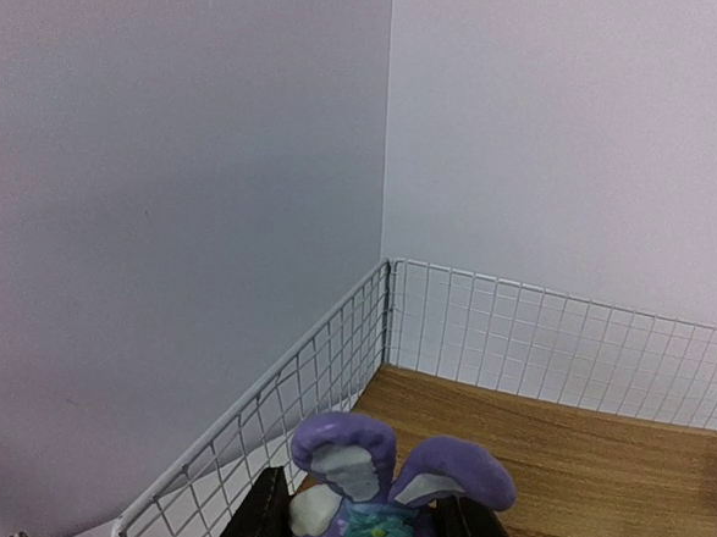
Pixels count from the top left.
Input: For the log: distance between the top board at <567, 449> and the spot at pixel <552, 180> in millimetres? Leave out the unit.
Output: 426
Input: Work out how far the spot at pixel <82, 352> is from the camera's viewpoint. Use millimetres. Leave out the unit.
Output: 440
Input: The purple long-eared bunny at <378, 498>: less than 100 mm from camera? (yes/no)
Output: Yes
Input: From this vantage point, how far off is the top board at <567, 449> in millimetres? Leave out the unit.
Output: 188
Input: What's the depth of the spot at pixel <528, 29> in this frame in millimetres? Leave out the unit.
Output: 480
